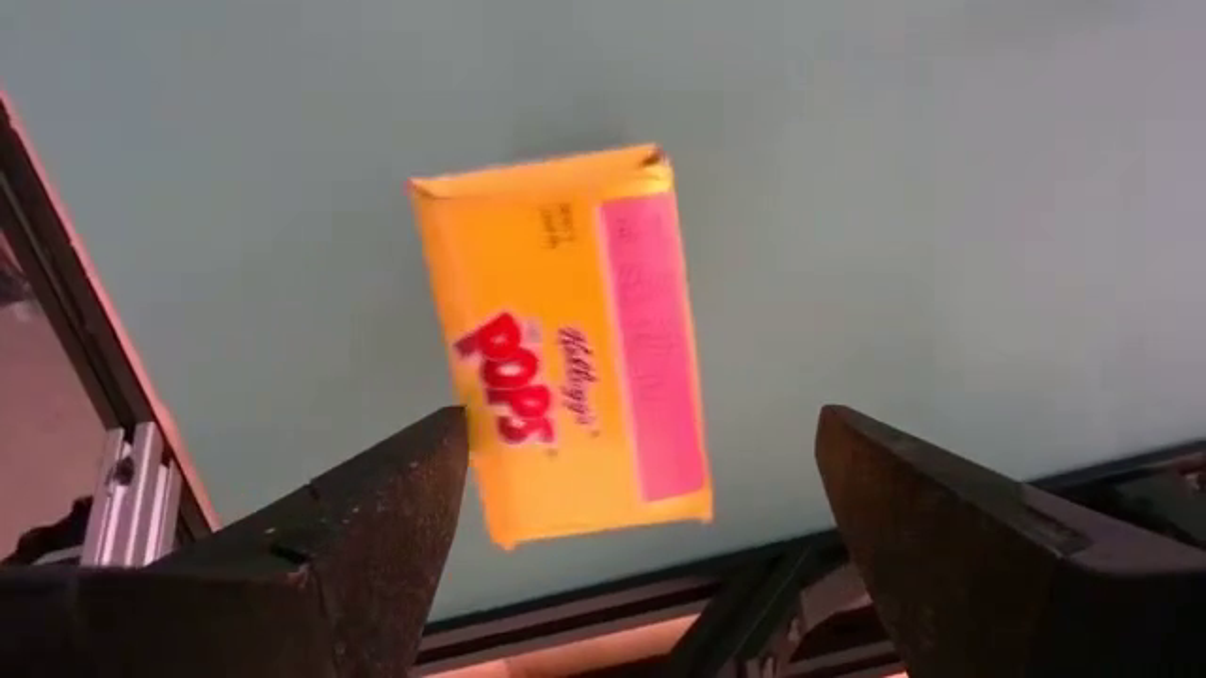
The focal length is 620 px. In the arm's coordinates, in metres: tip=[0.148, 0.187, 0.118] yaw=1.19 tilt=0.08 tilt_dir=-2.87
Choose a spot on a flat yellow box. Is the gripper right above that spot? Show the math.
Flat yellow box: at (573, 339)
Spot straight below the gripper: (664, 439)
Gap right in the picture ≈ -0.015 m
Gap up in the picture ≈ 0.019 m
Picture right, in the arm's axes = (cos(yaw), sin(yaw)) = (cos(1.19), sin(1.19)) = (0.372, 0.928)
Picture up, in the arm's axes = (-sin(yaw), cos(yaw)) = (-0.928, 0.372)
Move = gap right × picture right + gap up × picture up = -0.015 × (0.372, 0.928) + 0.019 × (-0.928, 0.372) = (-0.023, -0.007) m
Target = tip + move = (0.148, 0.187) + (-0.023, -0.007) = (0.125, 0.180) m
Length of the move = √((-0.023)² + (-0.007)²) = 0.024 m
Lined up (within 0.02 m)? 0.024 ≥ 0.02, so no
